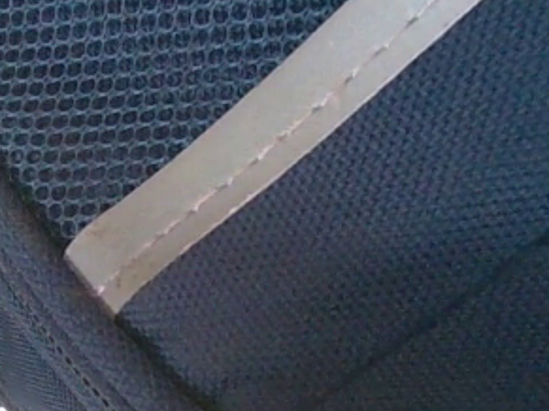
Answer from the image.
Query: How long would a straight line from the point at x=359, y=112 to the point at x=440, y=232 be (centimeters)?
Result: 1.5 cm
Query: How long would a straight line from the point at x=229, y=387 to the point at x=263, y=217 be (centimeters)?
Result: 1.9 cm
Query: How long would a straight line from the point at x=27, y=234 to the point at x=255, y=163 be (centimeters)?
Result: 2.8 cm
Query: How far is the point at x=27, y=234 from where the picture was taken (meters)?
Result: 0.085 m
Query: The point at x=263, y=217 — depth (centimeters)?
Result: 8.1 cm
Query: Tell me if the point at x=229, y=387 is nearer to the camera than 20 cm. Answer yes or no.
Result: yes
